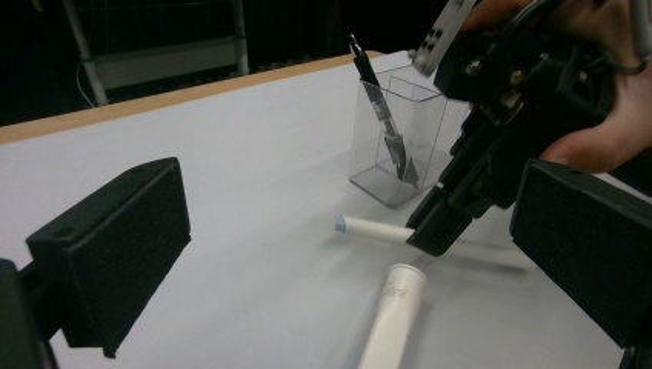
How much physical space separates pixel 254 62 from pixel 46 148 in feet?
7.70

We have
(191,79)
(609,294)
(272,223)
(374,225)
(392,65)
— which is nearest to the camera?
(609,294)

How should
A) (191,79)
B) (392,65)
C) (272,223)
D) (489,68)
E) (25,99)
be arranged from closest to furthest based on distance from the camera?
1. (489,68)
2. (272,223)
3. (392,65)
4. (25,99)
5. (191,79)

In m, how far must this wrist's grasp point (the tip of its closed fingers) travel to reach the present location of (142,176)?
0.06

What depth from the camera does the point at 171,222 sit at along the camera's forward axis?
8.0cm

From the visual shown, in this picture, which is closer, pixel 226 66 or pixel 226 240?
pixel 226 240

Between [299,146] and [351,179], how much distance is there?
0.09m

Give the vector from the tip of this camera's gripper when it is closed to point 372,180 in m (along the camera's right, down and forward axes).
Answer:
(0.038, 0.001, 0.198)

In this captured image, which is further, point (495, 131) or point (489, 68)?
point (495, 131)

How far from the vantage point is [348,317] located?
0.21 m

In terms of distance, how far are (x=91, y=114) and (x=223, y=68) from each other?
5.164 feet

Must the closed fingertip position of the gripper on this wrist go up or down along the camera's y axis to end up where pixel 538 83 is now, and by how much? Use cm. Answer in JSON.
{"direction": "up", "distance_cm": 4.4}

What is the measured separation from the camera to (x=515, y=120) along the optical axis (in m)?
0.17

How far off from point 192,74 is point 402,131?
181.4 cm

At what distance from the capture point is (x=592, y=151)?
14.9 centimetres

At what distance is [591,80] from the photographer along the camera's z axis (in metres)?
0.15

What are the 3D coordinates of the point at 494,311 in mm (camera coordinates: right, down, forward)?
(112, 84, 220)

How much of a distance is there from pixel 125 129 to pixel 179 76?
5.085 feet

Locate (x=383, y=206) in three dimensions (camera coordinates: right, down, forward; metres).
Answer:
(0.052, 0.020, 0.305)

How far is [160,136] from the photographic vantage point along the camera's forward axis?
386 millimetres

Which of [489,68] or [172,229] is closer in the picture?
[172,229]

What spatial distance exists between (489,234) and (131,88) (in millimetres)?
1865

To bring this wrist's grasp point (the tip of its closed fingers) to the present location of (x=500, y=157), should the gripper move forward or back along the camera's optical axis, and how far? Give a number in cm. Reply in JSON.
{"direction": "forward", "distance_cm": 6.2}

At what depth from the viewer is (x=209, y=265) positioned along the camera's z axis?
240 mm

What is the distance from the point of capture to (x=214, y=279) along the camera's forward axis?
0.757ft

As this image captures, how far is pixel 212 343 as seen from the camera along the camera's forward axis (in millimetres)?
193

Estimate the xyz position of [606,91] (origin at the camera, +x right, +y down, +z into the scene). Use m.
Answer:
(0.130, -0.043, 0.153)
